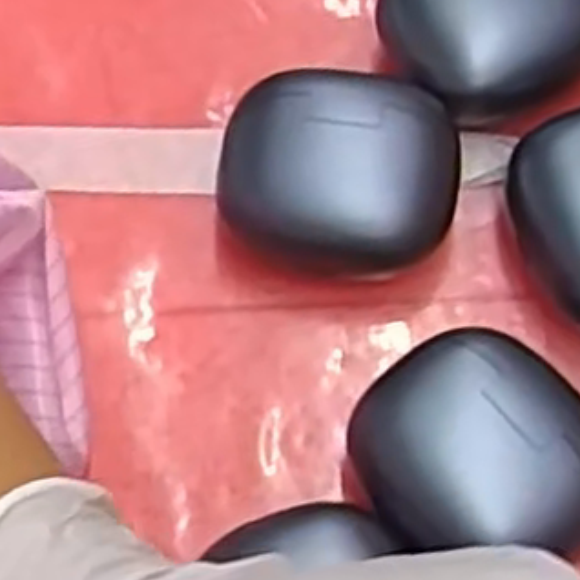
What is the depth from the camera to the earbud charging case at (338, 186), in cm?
30.6
